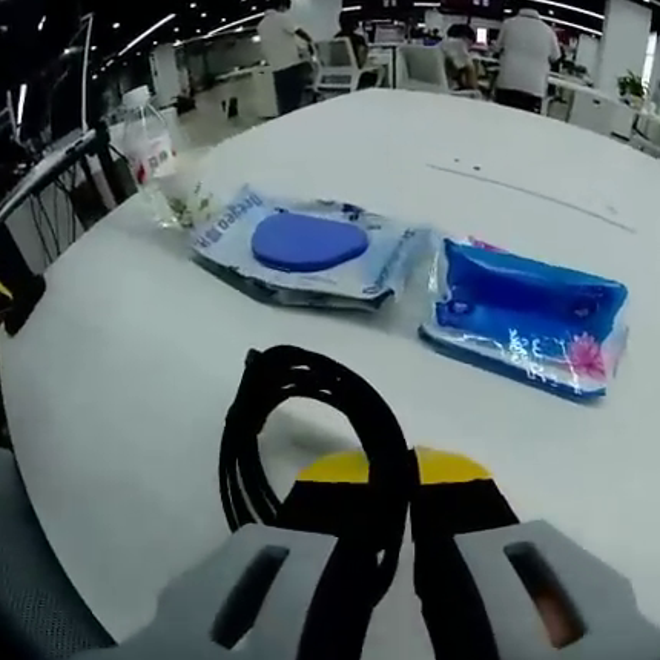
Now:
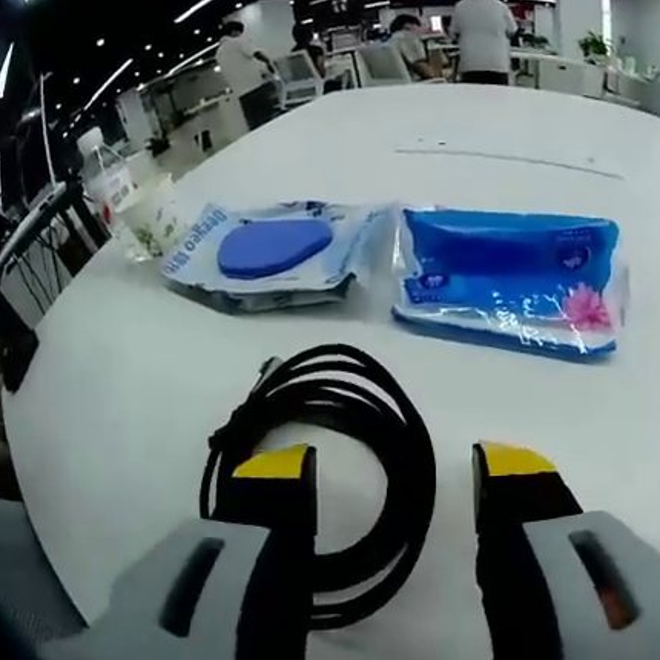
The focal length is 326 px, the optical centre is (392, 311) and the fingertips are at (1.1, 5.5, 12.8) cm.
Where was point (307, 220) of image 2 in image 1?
[344, 223]
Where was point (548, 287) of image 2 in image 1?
[558, 332]
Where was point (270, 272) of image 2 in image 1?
[306, 269]
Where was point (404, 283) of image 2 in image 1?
[435, 306]
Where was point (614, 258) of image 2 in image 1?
[619, 316]
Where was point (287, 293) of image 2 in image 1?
[325, 295]
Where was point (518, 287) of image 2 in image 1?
[531, 327]
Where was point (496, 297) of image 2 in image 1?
[512, 332]
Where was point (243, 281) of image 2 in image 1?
[278, 273]
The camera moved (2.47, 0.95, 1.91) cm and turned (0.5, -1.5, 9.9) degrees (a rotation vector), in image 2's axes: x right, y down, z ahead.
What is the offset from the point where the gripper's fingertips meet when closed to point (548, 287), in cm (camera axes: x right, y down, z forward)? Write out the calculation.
In image 1: (558, 332)
Lens distortion: too large to triangulate
Estimated depth ≈ 17.5 cm
Right of the camera ≈ 9.2 cm
Down from the camera ≈ -1.4 cm
Offset = (right, down, depth) − fingertips = (9.2, -1.4, 17.5) − (1.1, 5.5, 12.8) = (8.1, -6.9, 4.7) cm
Between the fingers? no
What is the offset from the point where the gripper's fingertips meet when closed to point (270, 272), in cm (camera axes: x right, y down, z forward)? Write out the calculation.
In image 1: (306, 269)
Lens distortion: too large to triangulate
Estimated depth ≈ 22.6 cm
Right of the camera ≈ -8.9 cm
Down from the camera ≈ -2.9 cm
Offset = (right, down, depth) − fingertips = (-8.9, -2.9, 22.6) − (1.1, 5.5, 12.8) = (-10.0, -8.4, 9.8) cm
Between the fingers? no
